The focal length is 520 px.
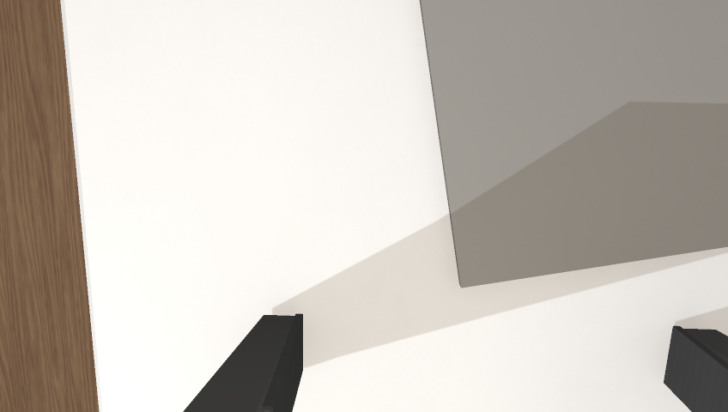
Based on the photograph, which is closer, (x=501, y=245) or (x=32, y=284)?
(x=501, y=245)

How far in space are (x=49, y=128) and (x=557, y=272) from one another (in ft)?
3.066

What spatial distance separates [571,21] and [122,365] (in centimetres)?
12.4

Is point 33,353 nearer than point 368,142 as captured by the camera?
No

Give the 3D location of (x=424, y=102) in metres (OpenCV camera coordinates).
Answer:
(0.013, -0.022, 0.109)

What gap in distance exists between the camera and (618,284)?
0.117 metres

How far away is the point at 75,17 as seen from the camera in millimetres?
106

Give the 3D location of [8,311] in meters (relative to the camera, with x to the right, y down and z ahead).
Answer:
(-0.630, 0.186, 0.924)

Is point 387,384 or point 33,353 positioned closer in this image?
point 387,384

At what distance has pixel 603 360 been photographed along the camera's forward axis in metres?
0.121

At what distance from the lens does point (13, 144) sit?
2.817 ft

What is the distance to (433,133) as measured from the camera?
11.0 centimetres

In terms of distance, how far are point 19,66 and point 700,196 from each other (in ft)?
3.202

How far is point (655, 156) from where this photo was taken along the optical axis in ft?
0.354

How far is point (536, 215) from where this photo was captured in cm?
11.1

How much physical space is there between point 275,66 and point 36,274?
983 millimetres

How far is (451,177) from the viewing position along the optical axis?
0.109 meters
